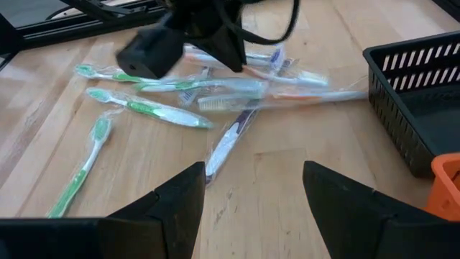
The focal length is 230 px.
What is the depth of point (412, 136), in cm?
15.6
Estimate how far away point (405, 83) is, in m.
0.214
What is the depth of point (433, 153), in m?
0.138
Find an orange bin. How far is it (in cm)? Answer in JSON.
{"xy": [443, 206], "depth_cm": 12.9}
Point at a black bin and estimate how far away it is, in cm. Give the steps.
Pixel: (414, 65)
Opposite edges: (411, 40), (427, 177)
Size in pixels = sqrt((427 - 411)**2 + (177 - 40)**2) = 138 px
Physical size ~ 11.0 cm
Distance from the camera = focal length * physical size / size in pixels = 230 * 11.0 / 138 = 18.3 cm
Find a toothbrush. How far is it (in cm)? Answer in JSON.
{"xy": [162, 111], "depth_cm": 26.8}
